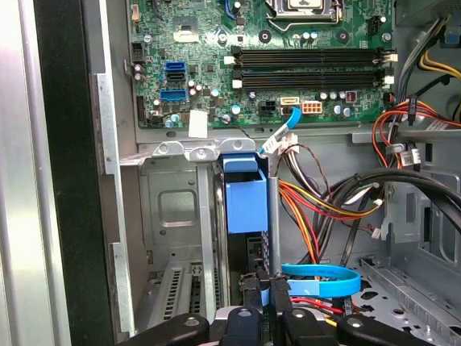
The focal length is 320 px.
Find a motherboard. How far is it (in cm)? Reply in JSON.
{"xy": [244, 48], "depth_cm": 29.2}
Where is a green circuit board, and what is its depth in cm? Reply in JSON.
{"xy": [190, 1], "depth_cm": 28.3}
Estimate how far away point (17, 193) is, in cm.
29.6
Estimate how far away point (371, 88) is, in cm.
30.9
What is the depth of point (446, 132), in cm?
23.8
